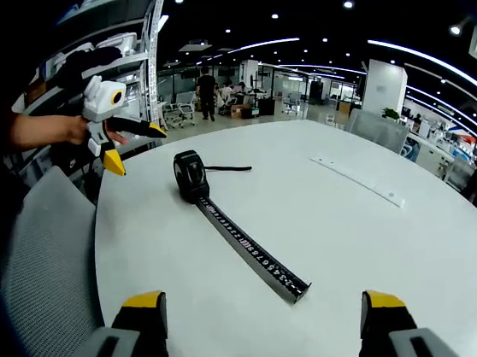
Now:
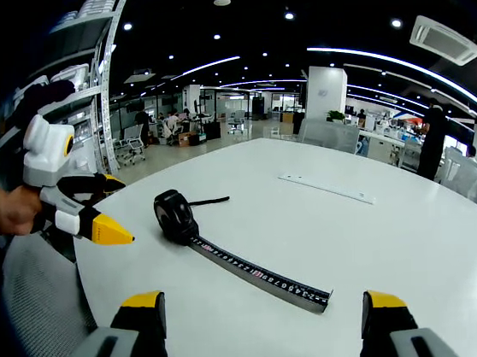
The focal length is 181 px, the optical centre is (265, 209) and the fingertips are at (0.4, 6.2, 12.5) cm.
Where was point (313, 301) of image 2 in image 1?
[287, 287]
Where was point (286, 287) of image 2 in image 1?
[267, 265]
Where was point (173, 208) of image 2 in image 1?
[186, 167]
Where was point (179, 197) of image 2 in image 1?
[196, 158]
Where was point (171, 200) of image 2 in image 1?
[186, 159]
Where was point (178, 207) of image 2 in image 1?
[191, 166]
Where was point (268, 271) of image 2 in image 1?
[257, 244]
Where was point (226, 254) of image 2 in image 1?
[224, 218]
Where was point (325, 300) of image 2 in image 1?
[300, 290]
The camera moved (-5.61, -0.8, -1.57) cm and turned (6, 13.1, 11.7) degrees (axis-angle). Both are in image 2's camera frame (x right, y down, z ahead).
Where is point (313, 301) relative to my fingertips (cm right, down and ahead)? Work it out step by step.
In image 1: (287, 287)
Lens distortion: large, but it mostly cancels out here
Without the rotation = (287, 287) rotated by (-6, -13.1, -11.7) degrees = (264, 307)
Parallax in x = 264 - 313 = -49 px
Pixels from centre = 264 - 265 = -1 px
Depth = (focal length * move right - pixels from centre * move ahead) / parallax = (181 * (-5.61) - (-1) * (-1.57)) / (-49) = (-1015.41 - 1.57) / (-49) = -1016.98 / (-49) = 20.8 cm
Right of the camera: about 6.2 cm
Down from the camera: about 11.9 cm
From the fingertips = (right, down, depth) - fingertips = (6.2, 11.9, 20.8) - (0.4, 6.2, 12.5) = (5.8, 5.7, 8.3) cm
Between the fingers? no
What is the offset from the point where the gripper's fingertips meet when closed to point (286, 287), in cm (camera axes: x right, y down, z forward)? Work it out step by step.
In image 1: (267, 265)
Lens distortion: small
Without the rotation = (267, 265) rotated by (-6, -13.1, -11.7) degrees = (239, 290)
Parallax in x = 239 - 286 = -47 px
Pixels from centre = 239 - 265 = -26 px
Depth = (focal length * move right - pixels from centre * move ahead) / parallax = (181 * (-5.61) - (-26) * (-1.57)) / (-47) = (-1015.41 - 40.82) / (-47) = -1056.23 / (-47) = 22.5 cm
Right of the camera: about 2.9 cm
Down from the camera: about 10.5 cm
From the fingertips = (right, down, depth) - fingertips = (2.9, 10.5, 22.5) - (0.4, 6.2, 12.5) = (2.5, 4.3, 10.0) cm
Between the fingers? no
